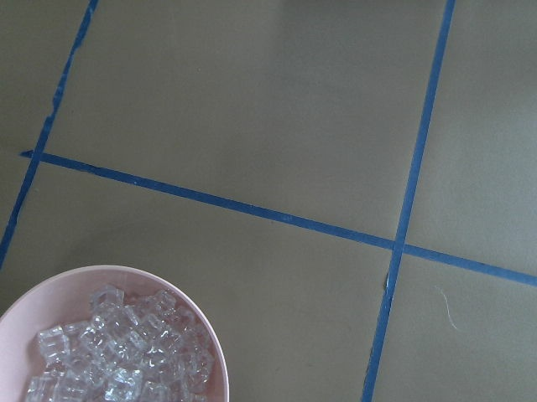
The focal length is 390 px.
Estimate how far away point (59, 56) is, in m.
0.440
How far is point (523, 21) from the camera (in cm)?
44.6
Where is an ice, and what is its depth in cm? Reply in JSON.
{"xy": [53, 341], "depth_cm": 35.2}
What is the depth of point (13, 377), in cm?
33.3
